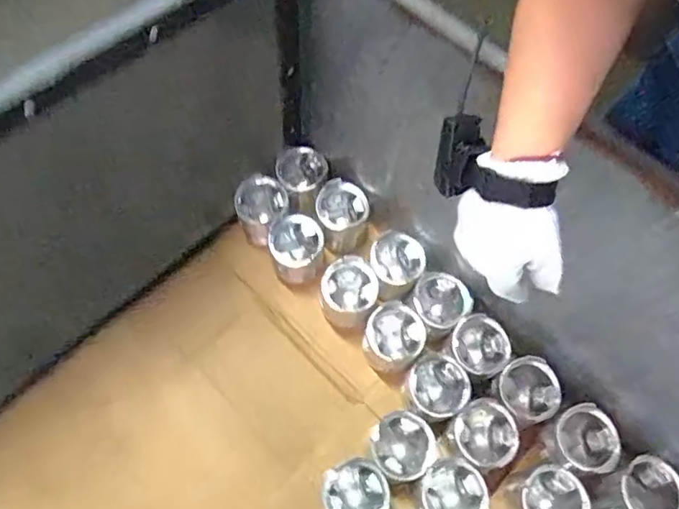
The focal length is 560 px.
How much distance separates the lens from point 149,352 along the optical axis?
852 mm

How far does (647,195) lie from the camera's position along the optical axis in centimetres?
49.4

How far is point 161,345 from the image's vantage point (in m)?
0.859

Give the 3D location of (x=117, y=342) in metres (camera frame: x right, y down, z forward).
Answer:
(-0.331, 0.130, 0.847)

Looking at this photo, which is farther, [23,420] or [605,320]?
[23,420]

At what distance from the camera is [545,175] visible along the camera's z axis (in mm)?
427

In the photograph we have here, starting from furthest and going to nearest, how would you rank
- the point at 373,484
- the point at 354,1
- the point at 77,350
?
the point at 77,350, the point at 373,484, the point at 354,1

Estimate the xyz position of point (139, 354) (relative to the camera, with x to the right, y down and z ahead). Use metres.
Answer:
(-0.298, 0.147, 0.848)

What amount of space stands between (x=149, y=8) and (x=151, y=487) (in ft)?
2.034

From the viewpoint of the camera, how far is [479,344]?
2.849ft

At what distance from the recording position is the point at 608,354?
0.707 m

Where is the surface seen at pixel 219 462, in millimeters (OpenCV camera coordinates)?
(-170, 294, 820)

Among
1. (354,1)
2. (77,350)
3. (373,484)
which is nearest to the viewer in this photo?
(354,1)

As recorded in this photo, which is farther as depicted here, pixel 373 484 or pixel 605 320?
pixel 373 484

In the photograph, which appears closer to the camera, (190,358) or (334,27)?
(334,27)

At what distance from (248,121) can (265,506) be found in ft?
1.775

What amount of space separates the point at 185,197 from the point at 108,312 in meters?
0.208

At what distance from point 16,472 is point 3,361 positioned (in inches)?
5.73

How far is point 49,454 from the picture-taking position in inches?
30.80

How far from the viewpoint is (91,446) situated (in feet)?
2.619

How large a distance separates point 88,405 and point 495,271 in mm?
621

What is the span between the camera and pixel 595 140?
495 mm

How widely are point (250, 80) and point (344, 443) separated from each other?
0.537m
